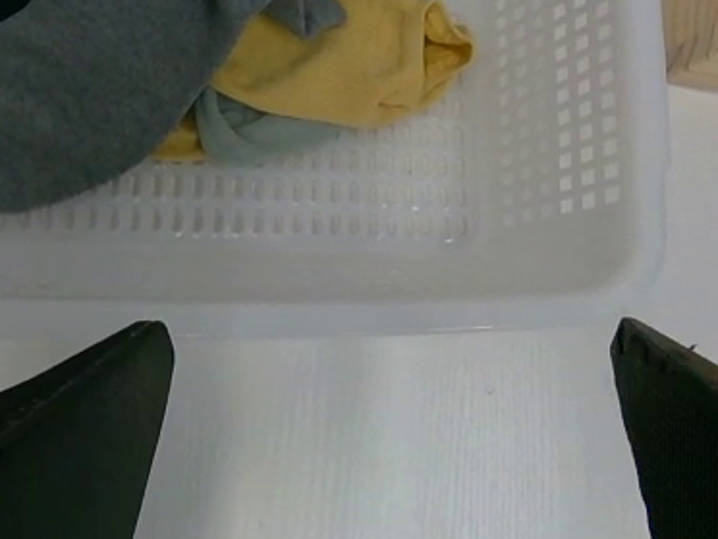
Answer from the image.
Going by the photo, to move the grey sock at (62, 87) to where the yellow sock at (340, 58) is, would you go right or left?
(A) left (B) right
B
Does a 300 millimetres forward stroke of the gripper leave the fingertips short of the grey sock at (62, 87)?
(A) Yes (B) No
B
